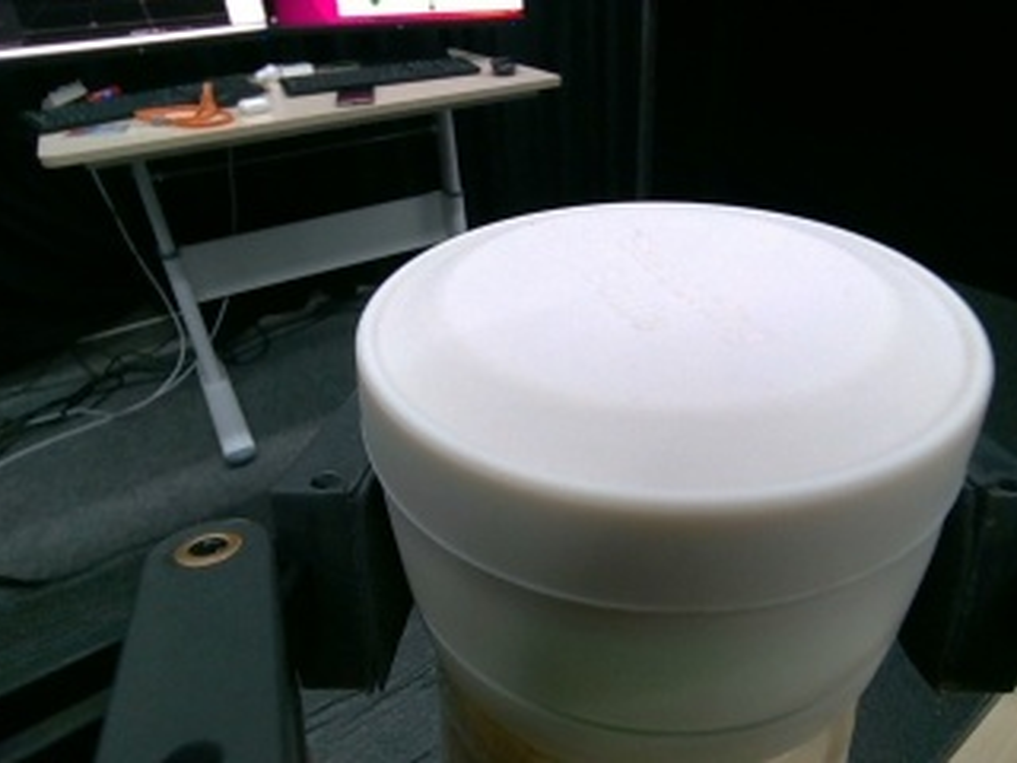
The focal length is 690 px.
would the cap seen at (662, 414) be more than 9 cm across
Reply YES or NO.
NO
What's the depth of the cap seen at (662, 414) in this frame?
5.9 cm
